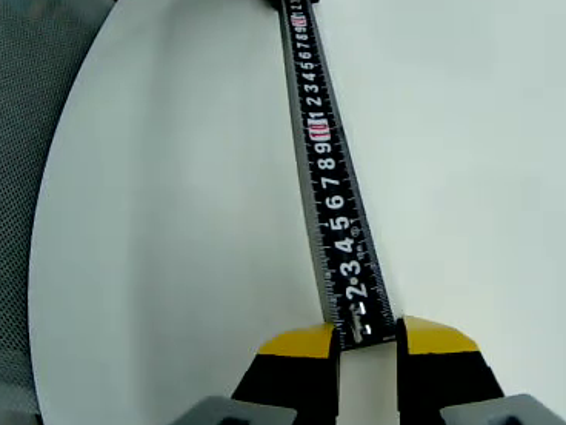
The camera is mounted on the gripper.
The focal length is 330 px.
Please tell me the depth of the blade at (323, 163) as seen from the camera. (in cm) Round it.
=> 15cm
How far is the spot at (408, 210) from me, looking through this camera (cm)? Round it.
=> 14cm
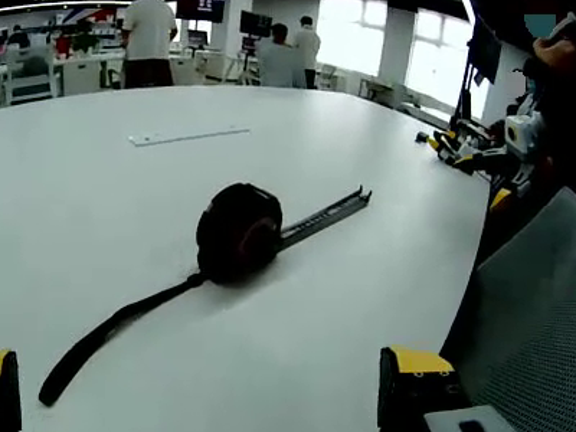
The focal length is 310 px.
Please tell me the depth of the dark round case at (239, 234) as seen from the camera. (in cm) Round it.
=> 26cm
How far is the spot at (310, 287) from me, looking through this camera (cm)? Round it.
=> 31cm
